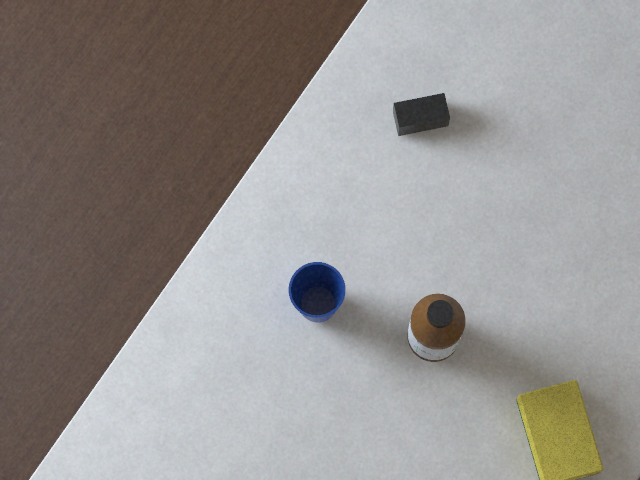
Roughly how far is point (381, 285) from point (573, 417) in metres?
0.28

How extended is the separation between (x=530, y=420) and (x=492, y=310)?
0.15 meters

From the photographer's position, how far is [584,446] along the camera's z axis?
1.96m

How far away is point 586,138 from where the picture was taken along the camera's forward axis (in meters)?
2.08

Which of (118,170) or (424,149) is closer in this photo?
(424,149)

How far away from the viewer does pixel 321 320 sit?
2.00m

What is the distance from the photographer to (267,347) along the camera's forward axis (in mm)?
2022

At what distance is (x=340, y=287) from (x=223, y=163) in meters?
0.82

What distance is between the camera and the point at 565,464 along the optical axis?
195.2cm

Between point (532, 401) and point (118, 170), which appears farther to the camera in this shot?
point (118, 170)

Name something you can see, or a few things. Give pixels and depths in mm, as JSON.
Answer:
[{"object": "bottle", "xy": [436, 327], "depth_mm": 1885}, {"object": "cup", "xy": [317, 291], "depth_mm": 2033}]

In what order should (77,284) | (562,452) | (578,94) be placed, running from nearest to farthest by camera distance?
(562,452), (578,94), (77,284)

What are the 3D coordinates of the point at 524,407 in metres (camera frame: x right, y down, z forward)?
(0.242, 0.198, 1.968)

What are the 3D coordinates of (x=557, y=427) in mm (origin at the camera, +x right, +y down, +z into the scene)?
(280, 221, 1962)

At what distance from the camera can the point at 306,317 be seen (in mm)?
1986

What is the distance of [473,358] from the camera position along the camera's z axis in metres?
2.02

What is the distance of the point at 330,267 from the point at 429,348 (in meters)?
0.15

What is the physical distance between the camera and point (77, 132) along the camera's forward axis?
2769 millimetres
